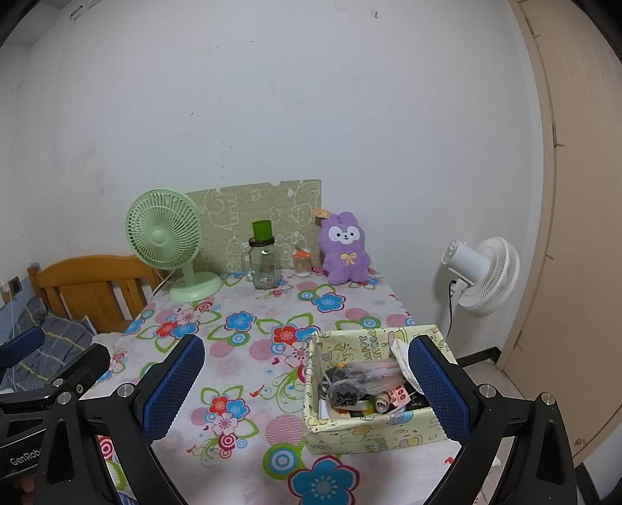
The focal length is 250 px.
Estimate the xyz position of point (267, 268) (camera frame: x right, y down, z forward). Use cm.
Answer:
(-11.8, 4.2, 67.1)

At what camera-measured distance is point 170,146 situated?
652 millimetres

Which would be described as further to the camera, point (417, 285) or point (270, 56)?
point (417, 285)

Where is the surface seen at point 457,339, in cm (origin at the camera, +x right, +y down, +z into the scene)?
(72.4, 41.6, 102.9)

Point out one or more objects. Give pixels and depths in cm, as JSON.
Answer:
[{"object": "standing fan", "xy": [483, 276], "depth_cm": 67.1}, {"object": "box", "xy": [373, 431], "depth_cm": 21.3}, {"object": "board", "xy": [263, 209], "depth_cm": 75.8}, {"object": "table", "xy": [267, 353], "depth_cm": 44.2}]

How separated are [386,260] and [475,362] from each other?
96.8cm

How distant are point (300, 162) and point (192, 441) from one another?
72.6 cm

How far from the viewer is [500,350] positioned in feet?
3.51

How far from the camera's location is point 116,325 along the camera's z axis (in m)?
0.81

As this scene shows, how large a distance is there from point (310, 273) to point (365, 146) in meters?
0.43

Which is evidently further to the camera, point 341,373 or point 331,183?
point 331,183

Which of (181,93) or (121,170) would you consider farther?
(121,170)

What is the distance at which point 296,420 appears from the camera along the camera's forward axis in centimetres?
29.9

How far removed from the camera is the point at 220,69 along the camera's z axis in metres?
0.59

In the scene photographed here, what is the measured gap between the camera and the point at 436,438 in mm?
228

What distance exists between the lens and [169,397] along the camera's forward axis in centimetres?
6.9

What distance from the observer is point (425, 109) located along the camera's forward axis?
678 millimetres

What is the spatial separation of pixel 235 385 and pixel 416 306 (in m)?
0.79
